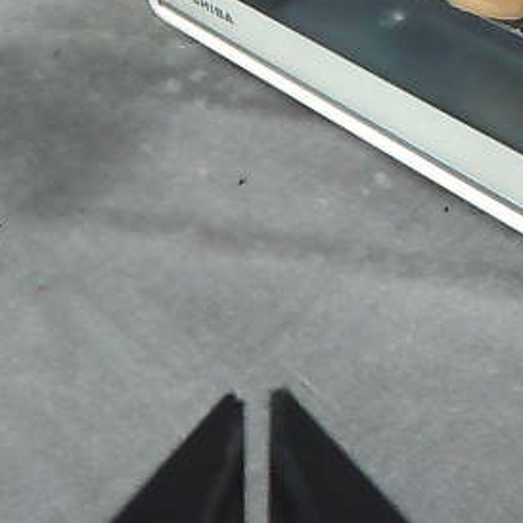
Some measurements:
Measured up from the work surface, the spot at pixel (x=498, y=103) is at 2.2 cm.
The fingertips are 21.7 cm off the work surface.
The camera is 33.4 cm above the work surface.
